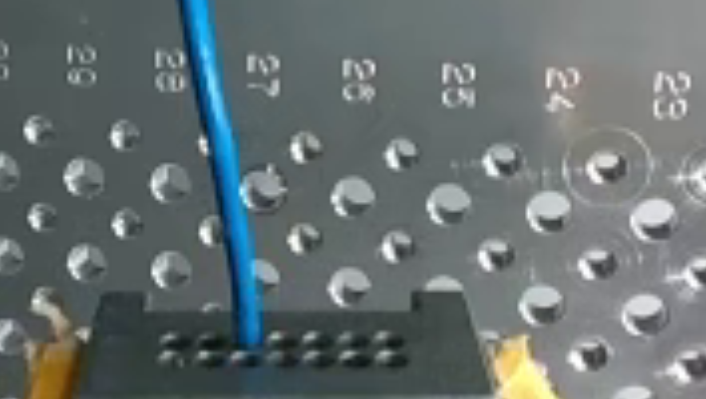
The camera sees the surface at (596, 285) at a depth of 24.8 centimetres.
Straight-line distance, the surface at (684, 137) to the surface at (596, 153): 1.6 centimetres.
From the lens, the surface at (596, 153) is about 24.1 centimetres away.
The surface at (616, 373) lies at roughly 25.3 centimetres from the camera.
